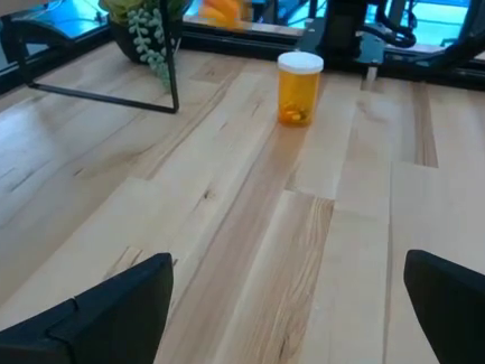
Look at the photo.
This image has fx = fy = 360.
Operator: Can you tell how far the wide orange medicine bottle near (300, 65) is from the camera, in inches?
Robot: 13.9 in
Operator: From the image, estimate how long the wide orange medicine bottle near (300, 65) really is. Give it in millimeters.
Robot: 75 mm
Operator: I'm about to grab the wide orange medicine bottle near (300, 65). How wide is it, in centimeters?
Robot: 3.9 cm
